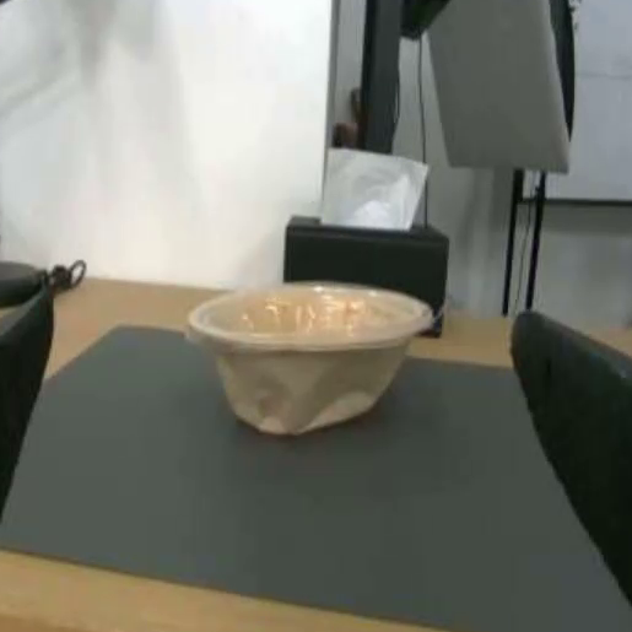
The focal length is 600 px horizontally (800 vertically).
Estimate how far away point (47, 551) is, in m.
0.336
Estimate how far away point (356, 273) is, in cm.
73.2
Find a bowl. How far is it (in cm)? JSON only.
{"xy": [307, 355], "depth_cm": 42.1}
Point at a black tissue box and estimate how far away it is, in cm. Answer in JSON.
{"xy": [405, 263], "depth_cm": 72.1}
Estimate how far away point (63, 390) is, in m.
0.529
